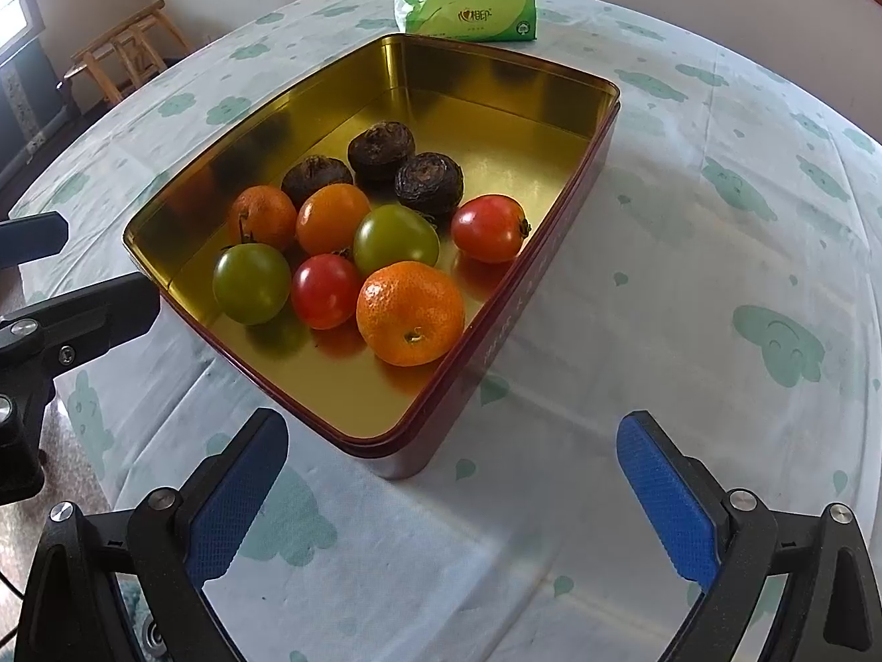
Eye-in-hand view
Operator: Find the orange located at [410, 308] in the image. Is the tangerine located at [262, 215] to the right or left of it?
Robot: Left.
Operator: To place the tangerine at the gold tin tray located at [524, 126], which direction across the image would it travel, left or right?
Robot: Right.
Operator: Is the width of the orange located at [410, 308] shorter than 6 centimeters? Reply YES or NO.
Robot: YES.
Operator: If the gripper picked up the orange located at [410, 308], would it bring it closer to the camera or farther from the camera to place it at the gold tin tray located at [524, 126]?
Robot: Farther.
